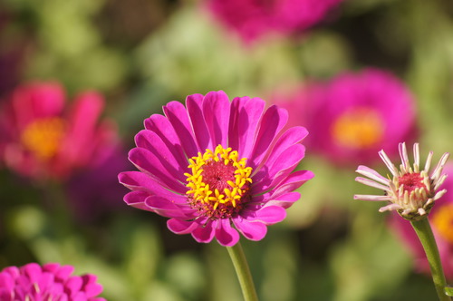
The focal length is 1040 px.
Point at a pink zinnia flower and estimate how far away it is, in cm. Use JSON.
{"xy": [216, 168], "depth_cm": 34.1}
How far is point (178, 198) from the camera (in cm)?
34.4
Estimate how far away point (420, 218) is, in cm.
29.0
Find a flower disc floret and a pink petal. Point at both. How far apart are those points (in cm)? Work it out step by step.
Flower disc floret: at (217, 182), depth ≈ 34.1 cm
Pink petal: at (147, 185), depth ≈ 31.8 cm
Difference across the image ≈ 2.1 cm
Depth difference = 34.1 − 31.8 = 2.3 cm
Straight-line distance = √(difference across the image² + depth difference²) = √(2.1² + 2.3²) = 3.1 cm
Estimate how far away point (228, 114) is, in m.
0.325
